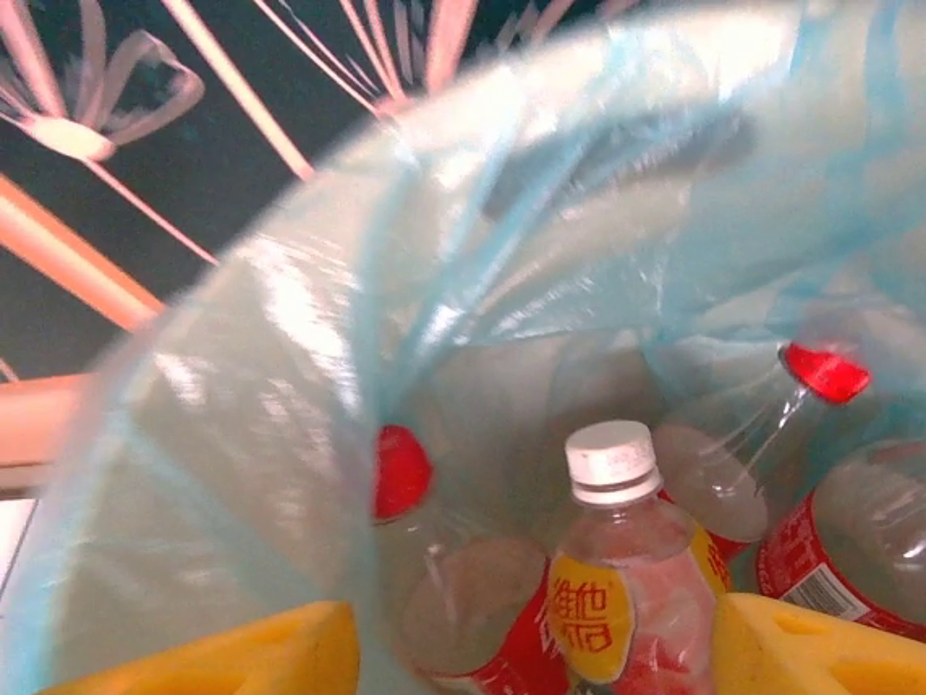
To wedge a folded napkin into the gap between the red cap seen at (405, 469) and the red-capped bottle seen at (912, 541), which side of the red-capped bottle seen at (912, 541) should it go against, from the camera's view: left or right?
left

Camera's-eye view: which sideways move, left or right, would risk hitting the red-capped bottle seen at (912, 541)?
right

